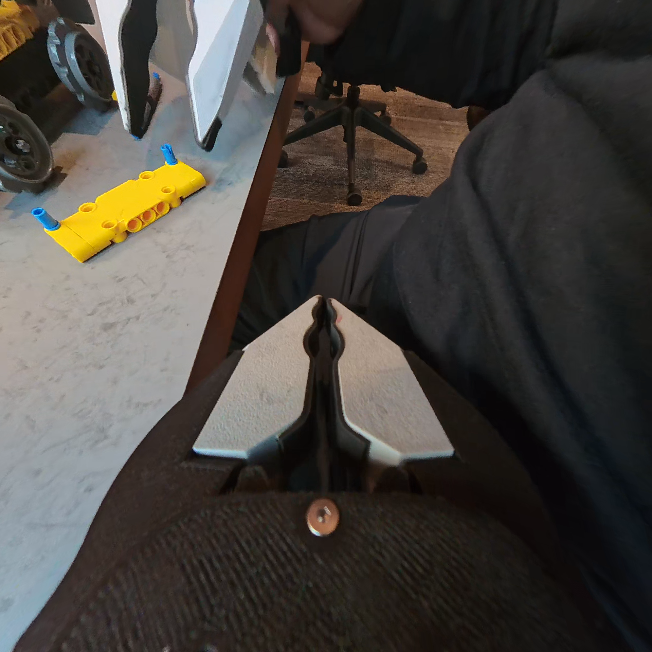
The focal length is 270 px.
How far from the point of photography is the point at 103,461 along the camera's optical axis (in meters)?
0.089

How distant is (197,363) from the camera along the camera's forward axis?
0.355 ft

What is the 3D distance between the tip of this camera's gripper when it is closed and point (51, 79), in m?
0.204

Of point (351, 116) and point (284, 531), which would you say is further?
point (351, 116)

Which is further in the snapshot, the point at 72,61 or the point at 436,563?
the point at 72,61

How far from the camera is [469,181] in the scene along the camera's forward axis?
0.410ft

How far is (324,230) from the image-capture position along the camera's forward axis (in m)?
0.282

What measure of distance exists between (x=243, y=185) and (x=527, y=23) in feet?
0.797

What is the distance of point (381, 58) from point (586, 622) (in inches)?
12.62

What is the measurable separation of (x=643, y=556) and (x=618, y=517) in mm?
10

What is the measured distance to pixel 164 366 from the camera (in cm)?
10.5

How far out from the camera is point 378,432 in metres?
0.069

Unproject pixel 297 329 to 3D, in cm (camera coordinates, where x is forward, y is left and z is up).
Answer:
(10.7, 1.1, -0.1)

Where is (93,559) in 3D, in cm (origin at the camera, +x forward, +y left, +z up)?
(4.8, 4.1, -4.1)

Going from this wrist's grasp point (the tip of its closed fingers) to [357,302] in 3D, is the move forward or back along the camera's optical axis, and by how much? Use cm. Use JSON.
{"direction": "forward", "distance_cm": 8.3}

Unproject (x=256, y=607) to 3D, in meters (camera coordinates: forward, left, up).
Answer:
(0.040, 0.010, -0.041)

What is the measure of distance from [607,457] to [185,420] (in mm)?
111

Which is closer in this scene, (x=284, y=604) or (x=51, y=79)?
(x=284, y=604)

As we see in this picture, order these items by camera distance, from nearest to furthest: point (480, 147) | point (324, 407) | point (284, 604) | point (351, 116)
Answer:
point (284, 604), point (324, 407), point (480, 147), point (351, 116)

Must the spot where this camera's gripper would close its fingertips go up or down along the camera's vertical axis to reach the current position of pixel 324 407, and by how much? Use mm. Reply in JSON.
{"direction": "down", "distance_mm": 45}

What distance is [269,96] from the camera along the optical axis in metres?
0.202

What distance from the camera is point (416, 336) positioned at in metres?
0.127

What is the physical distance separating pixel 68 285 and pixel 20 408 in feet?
0.170

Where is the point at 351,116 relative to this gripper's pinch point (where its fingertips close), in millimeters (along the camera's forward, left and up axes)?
(940, -103, 819)

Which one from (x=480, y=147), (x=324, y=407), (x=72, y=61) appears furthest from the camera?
(x=72, y=61)

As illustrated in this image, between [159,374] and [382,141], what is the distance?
5.262 feet

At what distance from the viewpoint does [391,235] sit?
0.862ft
